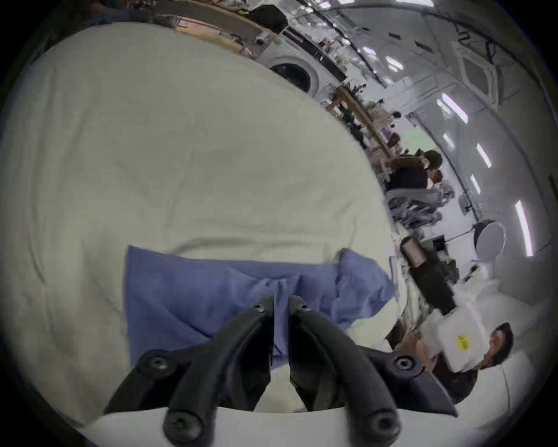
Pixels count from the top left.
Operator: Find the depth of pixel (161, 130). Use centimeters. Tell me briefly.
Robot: Pixel (161, 130) sits 16 cm from the camera.
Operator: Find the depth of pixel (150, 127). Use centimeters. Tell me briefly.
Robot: Pixel (150, 127) sits 15 cm from the camera.
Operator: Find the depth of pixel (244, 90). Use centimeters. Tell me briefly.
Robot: Pixel (244, 90) sits 32 cm from the camera.
